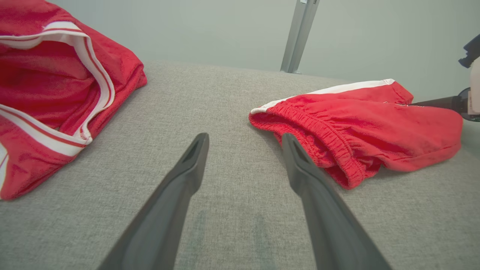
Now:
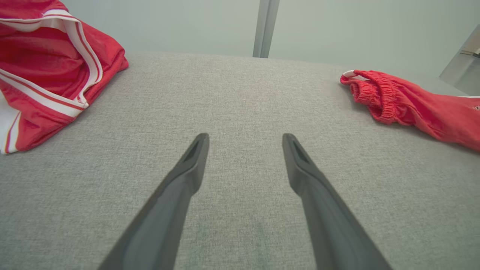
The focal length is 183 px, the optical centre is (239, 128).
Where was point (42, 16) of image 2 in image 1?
[43, 31]
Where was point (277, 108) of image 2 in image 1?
hidden
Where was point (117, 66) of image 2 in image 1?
[133, 84]
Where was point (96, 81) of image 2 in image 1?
[105, 105]
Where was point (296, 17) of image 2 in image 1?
[335, 26]
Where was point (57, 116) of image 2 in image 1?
[52, 157]
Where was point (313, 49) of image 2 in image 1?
[350, 62]
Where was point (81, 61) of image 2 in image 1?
[91, 80]
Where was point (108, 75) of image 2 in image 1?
[121, 97]
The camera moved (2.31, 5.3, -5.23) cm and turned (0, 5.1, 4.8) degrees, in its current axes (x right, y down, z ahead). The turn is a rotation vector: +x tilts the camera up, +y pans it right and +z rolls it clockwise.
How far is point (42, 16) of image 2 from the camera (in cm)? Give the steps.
Match in image 1: (43, 31)
Lens distortion: too large to triangulate
Depth by eye ~ 18.7 cm
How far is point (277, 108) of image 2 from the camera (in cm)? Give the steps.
Match in image 1: hidden, so can't triangulate
Depth by eye ~ 26.6 cm
